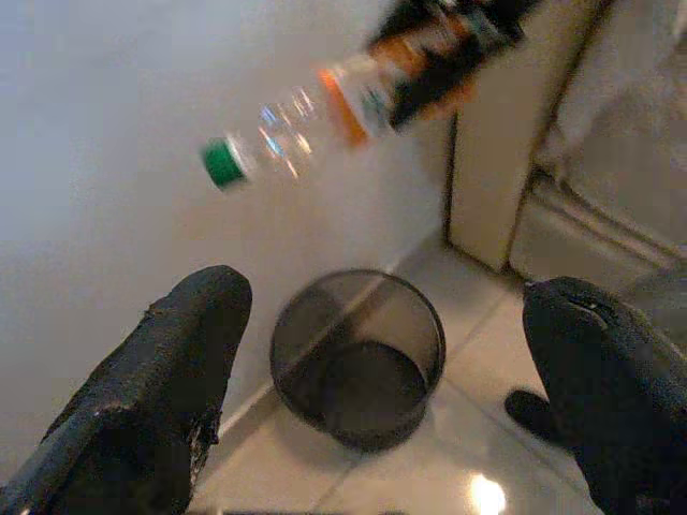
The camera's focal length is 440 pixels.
Is point (595,329) out past 48 millimetres from the camera?
(A) No (B) Yes
(B) Yes
Is point (540,442) out past 2000 millimetres from the camera?
(A) Yes (B) No
(B) No
Is point (368,303) out past 1000 millimetres from the camera?
(A) No (B) Yes
(A) No
Is point (337,322) out past 1000 millimetres from the camera?
(A) Yes (B) No
(B) No
Is point (629,377) out past 40 millimetres from the camera?
(A) Yes (B) No
(A) Yes
Is point (669,27) out past 160 millimetres from the camera?
(A) Yes (B) No
(A) Yes
please estimate depth for point (229,432)
(A) 1274 millimetres (B) 2151 millimetres (C) 3632 millimetres (D) 754 millimetres
(D) 754 millimetres
